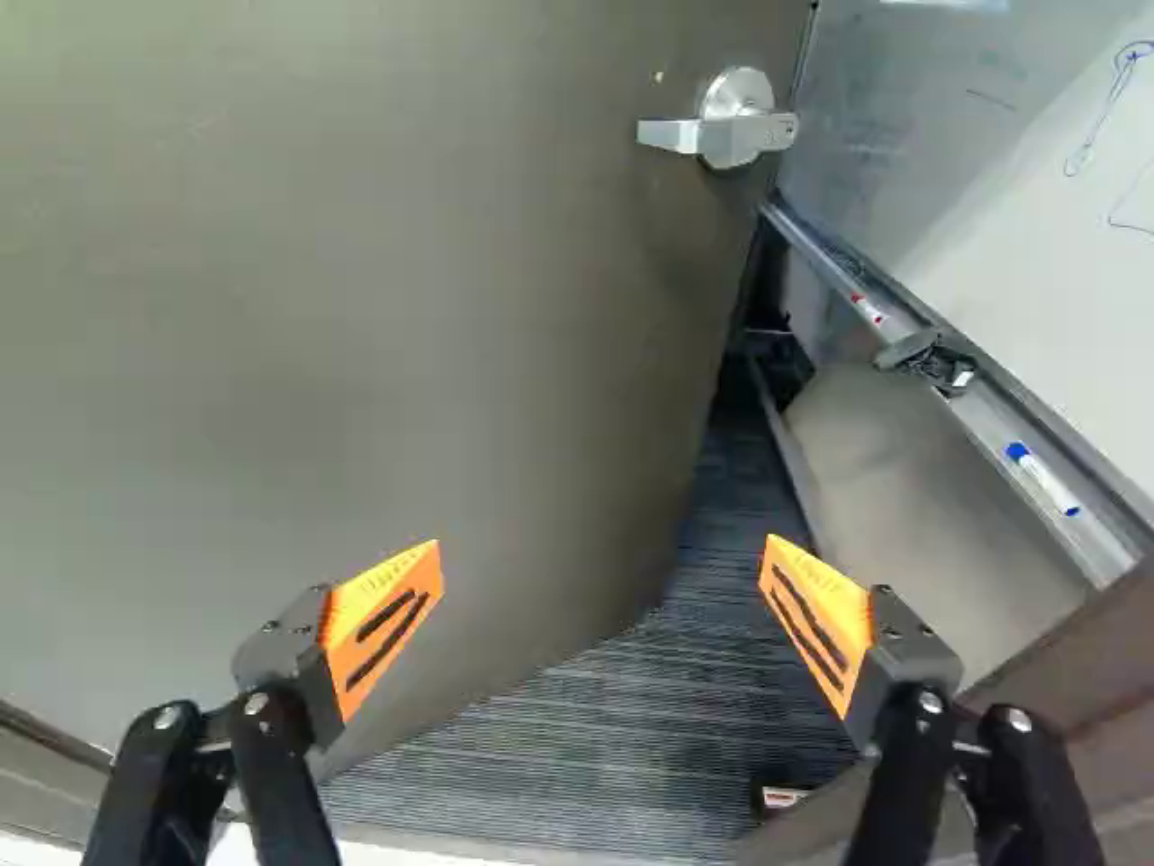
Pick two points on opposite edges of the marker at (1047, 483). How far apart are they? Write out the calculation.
True span ≈ 11.6 cm
Edges: (1009, 444), (1077, 514)
Apparent span = √((1077 − 1009)² + (514 − 444)²) = 98 px
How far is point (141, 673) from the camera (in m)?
0.493
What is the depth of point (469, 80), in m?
0.315
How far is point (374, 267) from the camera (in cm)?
36.0
